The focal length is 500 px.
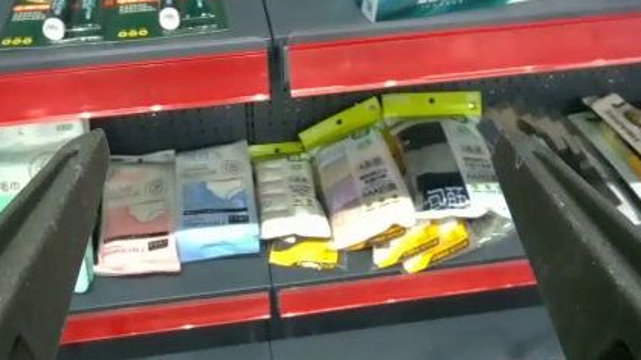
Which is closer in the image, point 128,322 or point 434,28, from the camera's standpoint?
point 434,28

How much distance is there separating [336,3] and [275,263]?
1.357 feet

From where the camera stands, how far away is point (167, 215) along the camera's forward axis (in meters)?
0.713

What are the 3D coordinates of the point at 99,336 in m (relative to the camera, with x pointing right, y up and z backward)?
(-0.308, -0.219, -0.681)

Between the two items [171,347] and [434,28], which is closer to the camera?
[434,28]

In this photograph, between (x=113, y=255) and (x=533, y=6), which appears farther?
(x=113, y=255)

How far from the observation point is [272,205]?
73.3cm

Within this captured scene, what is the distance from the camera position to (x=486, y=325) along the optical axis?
3.455 ft

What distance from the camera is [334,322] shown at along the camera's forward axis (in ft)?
3.372

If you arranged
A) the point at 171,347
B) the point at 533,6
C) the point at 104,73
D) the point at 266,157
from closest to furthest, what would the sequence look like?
the point at 104,73, the point at 533,6, the point at 266,157, the point at 171,347

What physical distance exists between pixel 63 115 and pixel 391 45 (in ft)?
0.844

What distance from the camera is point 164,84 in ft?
1.214

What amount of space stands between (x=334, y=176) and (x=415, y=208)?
136mm

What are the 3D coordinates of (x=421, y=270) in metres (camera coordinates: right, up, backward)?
(0.134, -0.123, -0.716)

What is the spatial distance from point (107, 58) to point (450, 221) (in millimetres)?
491

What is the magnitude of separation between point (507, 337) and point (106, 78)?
3.081ft

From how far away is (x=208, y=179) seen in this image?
74.9 cm

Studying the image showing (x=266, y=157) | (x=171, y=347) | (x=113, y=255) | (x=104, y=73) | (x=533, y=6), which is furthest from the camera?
(x=171, y=347)

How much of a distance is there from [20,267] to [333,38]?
1.103 feet

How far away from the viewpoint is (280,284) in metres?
0.703

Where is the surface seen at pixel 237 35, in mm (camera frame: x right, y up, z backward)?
(-64, 110, -378)

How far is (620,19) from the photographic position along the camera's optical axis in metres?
0.438

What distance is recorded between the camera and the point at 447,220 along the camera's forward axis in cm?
69.5
